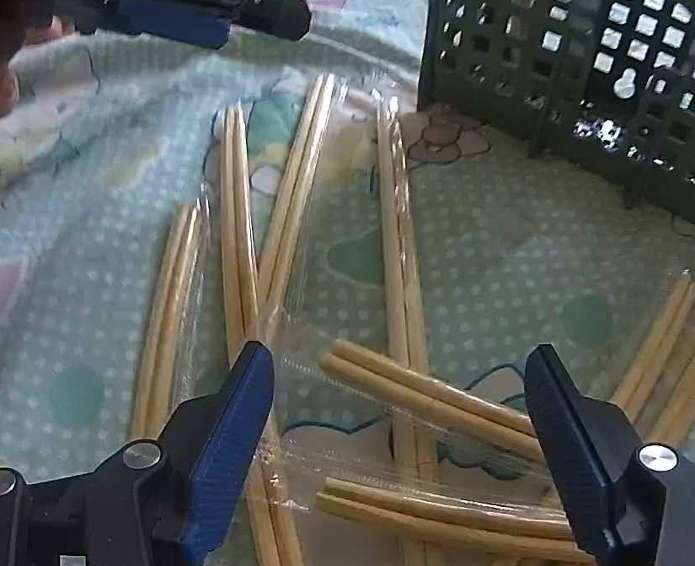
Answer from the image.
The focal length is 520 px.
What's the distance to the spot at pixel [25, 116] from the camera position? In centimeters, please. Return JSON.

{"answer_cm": 23.3}

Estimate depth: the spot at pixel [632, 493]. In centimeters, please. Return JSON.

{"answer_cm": 6.8}

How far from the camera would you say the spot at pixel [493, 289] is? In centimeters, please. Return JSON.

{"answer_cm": 17.1}

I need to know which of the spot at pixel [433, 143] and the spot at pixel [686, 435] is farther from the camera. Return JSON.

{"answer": "spot at pixel [433, 143]"}

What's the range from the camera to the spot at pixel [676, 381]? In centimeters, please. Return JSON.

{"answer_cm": 14.6}

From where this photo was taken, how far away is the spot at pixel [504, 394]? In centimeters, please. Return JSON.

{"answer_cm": 14.8}

